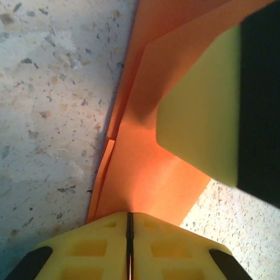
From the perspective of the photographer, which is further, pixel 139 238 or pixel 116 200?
pixel 116 200

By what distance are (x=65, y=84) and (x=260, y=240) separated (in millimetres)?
239

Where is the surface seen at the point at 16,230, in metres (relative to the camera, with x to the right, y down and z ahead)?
(-0.037, 0.027, 0.066)

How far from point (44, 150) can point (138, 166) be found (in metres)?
0.04

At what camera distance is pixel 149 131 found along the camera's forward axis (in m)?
0.09

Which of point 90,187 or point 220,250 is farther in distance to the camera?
point 90,187

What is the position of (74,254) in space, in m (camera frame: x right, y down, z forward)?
(-0.019, 0.033, 0.064)

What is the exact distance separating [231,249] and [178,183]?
4.20 inches

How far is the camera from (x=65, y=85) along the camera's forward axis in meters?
0.07

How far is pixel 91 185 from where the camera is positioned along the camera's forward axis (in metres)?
0.08

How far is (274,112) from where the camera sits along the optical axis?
0.145 feet

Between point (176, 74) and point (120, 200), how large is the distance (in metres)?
0.06

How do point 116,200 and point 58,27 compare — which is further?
point 116,200

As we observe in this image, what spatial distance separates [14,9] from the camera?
0.200 ft

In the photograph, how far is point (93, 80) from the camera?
0.08 meters

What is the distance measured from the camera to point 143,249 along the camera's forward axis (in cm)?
6.3

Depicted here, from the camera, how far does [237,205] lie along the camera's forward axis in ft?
0.59
